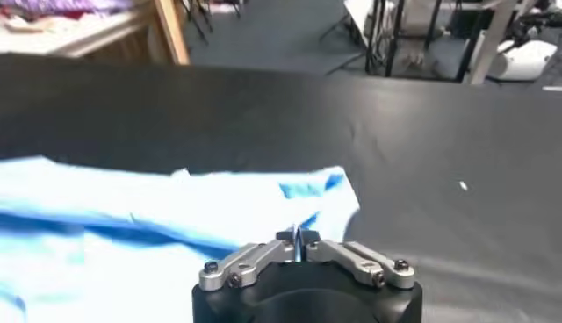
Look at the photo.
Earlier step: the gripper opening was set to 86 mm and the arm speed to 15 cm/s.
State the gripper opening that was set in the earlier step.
86 mm
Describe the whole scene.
A gripper with metal linkages is positioned at a piece of light blue cloth lying on a black surface. Behind the surface is a room with a grey floor, where several dark stands or furniture legs are visible. A wooden-edged piece of furniture with something purple on it is at the upper left.
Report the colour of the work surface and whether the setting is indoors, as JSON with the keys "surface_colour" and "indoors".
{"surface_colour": "black", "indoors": true}
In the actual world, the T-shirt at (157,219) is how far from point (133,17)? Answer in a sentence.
The 3D distance between the T-shirt at (157,219) and point (133,17) comes to 1.00 meters.
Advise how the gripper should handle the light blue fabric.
Pinch an edge or fold of the fabric gently and lift it slowly so that it doesn't slip or snag.
